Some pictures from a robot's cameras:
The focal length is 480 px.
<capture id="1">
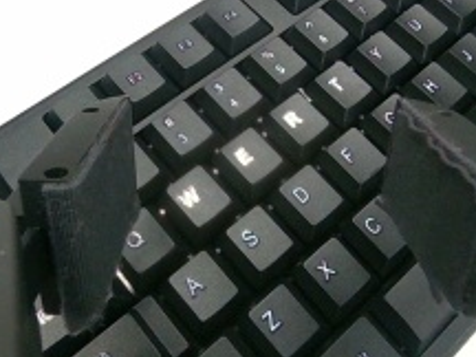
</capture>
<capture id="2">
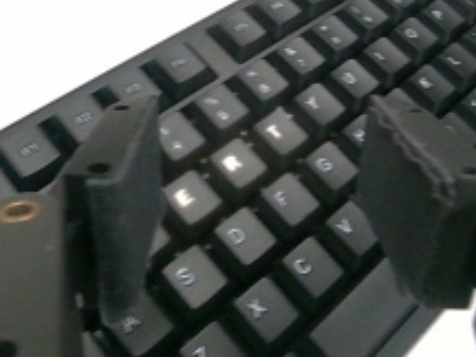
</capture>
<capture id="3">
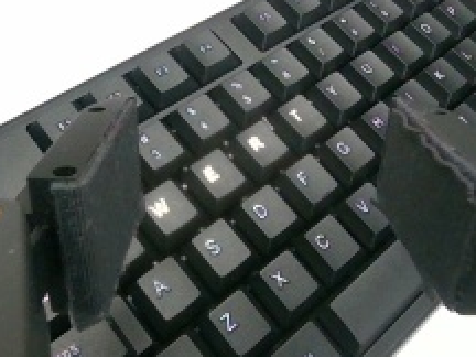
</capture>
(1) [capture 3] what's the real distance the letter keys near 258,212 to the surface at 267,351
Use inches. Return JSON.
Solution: {"answer_in": 1.6}
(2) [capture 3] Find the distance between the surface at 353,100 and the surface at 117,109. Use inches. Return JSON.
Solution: {"answer_in": 3.8}
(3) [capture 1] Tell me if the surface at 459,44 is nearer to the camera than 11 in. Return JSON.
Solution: {"answer": true}
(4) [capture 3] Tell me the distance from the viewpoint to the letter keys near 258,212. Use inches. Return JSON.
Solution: {"answer_in": 5.7}
